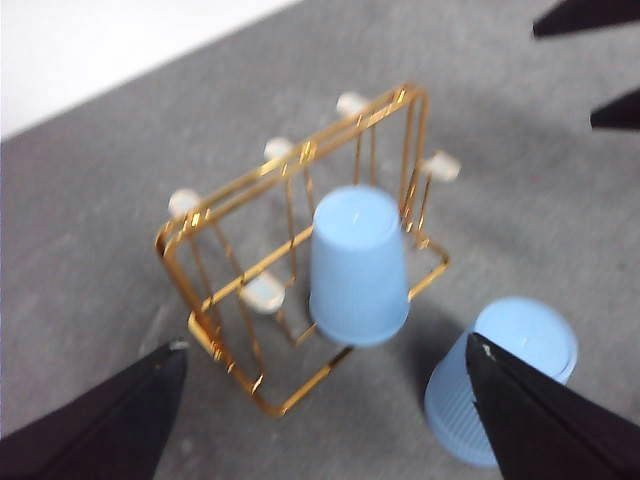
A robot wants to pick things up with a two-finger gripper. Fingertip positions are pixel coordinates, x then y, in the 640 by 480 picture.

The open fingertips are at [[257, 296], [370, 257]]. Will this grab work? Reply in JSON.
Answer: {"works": false, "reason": "finger_hits_object"}

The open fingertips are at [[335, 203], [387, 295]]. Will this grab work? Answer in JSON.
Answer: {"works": false, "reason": "blocked"}

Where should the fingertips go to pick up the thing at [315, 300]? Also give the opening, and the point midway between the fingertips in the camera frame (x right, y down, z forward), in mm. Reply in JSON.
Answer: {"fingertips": [[298, 256], [418, 259]], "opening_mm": 83, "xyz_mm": [21, 12, 315]}

